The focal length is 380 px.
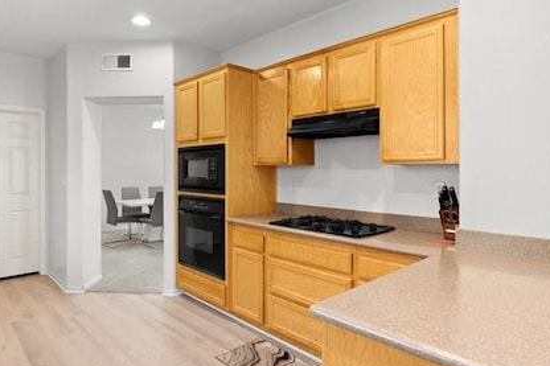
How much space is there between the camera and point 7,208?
4.20m

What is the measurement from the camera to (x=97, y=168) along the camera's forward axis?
4156mm

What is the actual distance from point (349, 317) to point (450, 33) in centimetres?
191

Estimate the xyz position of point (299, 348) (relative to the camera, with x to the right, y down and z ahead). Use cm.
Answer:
(16, 119, 291)

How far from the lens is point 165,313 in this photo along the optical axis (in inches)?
138

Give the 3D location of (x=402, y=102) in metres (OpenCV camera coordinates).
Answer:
(0.81, -0.53, 2.56)

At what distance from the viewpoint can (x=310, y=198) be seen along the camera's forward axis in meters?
3.54

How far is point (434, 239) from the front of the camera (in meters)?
2.57

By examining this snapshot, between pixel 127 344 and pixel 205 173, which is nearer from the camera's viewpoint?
pixel 127 344

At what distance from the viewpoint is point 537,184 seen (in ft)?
6.45

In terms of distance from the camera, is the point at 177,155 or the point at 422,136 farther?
the point at 177,155

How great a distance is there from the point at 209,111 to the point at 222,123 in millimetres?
234

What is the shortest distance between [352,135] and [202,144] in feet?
4.60

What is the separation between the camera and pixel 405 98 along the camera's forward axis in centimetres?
255

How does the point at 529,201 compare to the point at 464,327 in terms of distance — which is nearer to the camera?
the point at 464,327

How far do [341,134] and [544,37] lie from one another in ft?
4.53

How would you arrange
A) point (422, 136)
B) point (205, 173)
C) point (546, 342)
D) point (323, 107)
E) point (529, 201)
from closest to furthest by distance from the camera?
point (546, 342), point (529, 201), point (422, 136), point (323, 107), point (205, 173)

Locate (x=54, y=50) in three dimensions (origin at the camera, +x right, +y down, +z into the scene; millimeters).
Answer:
(-2571, -1542, 4078)

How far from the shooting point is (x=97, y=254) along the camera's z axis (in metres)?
4.28

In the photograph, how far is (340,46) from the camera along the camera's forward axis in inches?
113

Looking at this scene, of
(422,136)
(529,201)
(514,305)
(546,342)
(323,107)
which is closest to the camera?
(546,342)

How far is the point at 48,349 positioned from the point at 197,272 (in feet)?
4.59

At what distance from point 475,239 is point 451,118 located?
71 centimetres
